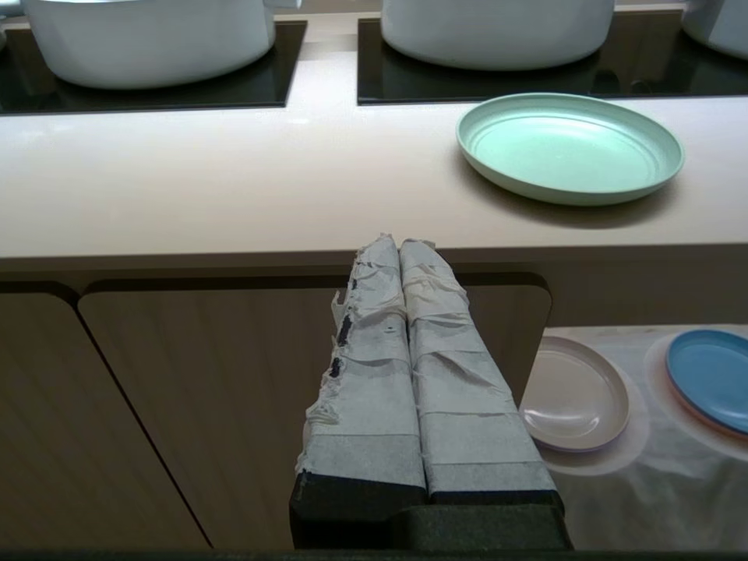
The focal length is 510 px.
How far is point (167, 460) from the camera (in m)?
0.574
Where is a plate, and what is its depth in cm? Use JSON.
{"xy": [569, 146], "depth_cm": 49.9}
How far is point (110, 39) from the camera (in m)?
0.578
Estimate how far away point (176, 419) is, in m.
0.518
